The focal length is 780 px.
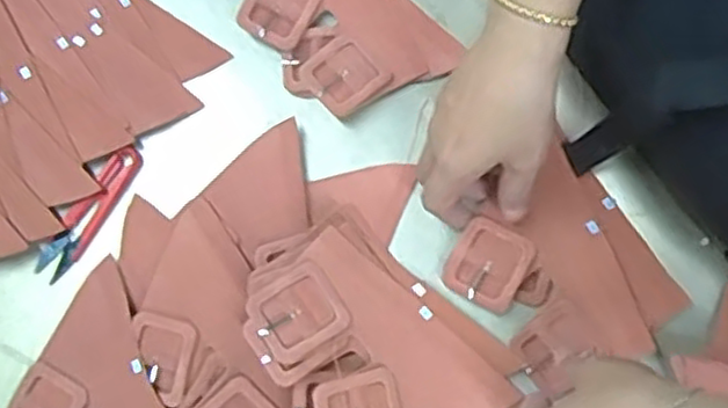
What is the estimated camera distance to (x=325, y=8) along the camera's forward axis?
1.794 feet

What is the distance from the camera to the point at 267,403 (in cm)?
48.3

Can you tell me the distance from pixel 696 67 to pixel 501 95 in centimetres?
9.6

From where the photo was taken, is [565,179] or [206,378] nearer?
[206,378]

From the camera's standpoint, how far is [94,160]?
1.709 feet

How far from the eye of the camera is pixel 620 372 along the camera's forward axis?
0.38 m

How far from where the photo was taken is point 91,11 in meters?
0.55

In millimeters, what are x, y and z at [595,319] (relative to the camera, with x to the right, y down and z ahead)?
(144, 72, 493)

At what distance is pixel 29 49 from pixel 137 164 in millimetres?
107

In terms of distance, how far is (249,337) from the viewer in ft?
1.52

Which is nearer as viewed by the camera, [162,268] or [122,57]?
[162,268]

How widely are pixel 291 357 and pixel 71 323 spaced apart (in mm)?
158

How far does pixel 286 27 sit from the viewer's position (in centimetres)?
53.5

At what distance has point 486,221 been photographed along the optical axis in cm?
50.7

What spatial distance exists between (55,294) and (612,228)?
1.215 feet

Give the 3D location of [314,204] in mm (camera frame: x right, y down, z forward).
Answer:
(-33, 0, 524)

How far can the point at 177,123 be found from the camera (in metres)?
0.54

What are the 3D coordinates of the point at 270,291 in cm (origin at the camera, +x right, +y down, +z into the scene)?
(-5.5, 5.1, 45.9)

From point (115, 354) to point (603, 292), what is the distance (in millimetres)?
313

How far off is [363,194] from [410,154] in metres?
0.04
